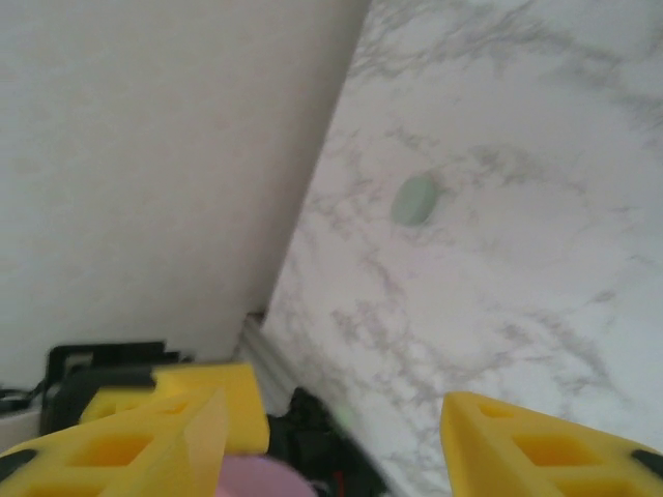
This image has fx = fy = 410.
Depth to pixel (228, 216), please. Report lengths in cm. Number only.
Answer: 68.6
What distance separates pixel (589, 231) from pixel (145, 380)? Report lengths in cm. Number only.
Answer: 35.2
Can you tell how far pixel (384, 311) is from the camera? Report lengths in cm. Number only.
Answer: 50.5
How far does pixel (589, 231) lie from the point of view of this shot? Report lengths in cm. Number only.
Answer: 33.8
